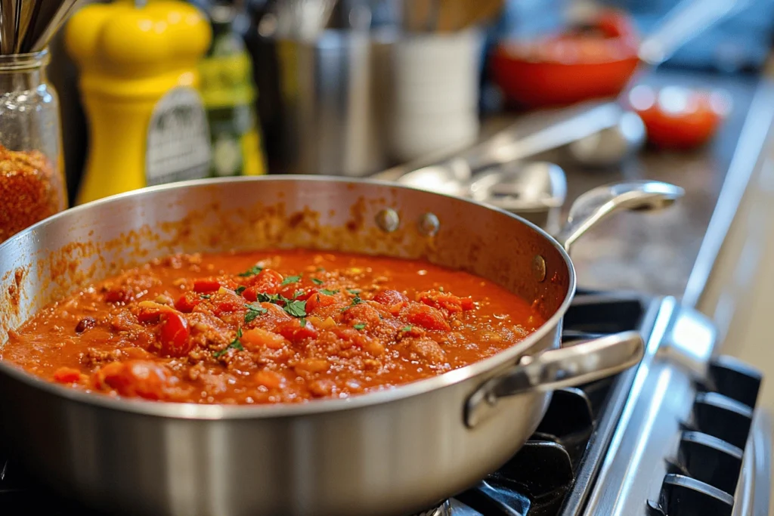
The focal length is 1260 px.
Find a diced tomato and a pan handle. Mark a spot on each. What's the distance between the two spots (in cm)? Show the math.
Diced tomato: at (133, 378), depth ≈ 59.8 cm
Pan handle: at (557, 372), depth ≈ 56.1 cm
Offset in the image plane ≈ 19.6 cm
Depth offset = 59.8 - 56.1 = 3.7 cm
Straight-line distance = √(offset in the image plane² + depth offset²) = √(19.6² + 3.7²) = 19.9 cm
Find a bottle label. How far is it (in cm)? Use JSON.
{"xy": [178, 138], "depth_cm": 93.1}
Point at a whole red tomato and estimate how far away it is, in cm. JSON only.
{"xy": [679, 115], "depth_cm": 127.6}
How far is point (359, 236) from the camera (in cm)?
81.0
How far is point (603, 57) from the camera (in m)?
1.392
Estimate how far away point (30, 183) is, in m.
0.698
